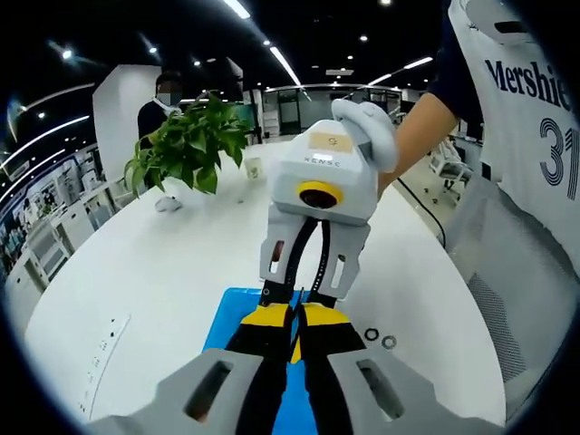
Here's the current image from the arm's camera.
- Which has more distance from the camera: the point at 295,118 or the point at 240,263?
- The point at 295,118 is further away.
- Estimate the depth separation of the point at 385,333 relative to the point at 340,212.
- It's 6.0 cm deeper.
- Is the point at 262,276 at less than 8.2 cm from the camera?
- No
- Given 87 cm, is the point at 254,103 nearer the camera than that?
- No
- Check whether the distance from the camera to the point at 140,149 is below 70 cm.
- Yes
